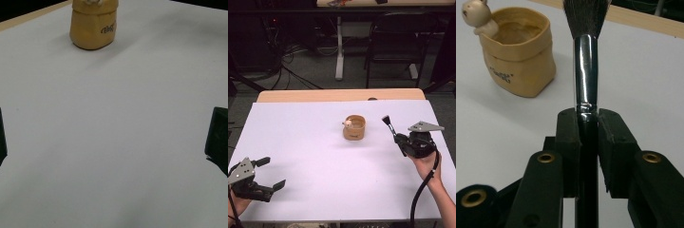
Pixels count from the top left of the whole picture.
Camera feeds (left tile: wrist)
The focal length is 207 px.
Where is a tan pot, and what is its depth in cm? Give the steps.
Pixel: (94, 25)
Edges: (71, 22), (116, 26)
Apparent size = √((116 − 71)² + (26 − 22)²) = 45 px
Actual size ≈ 7.6 cm
Depth = focal length × actual size / apparent size = 207 × 7.6 / 45 = 35.0 cm
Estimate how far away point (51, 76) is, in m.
0.30
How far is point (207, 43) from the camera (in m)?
0.39
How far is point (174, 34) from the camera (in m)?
0.41
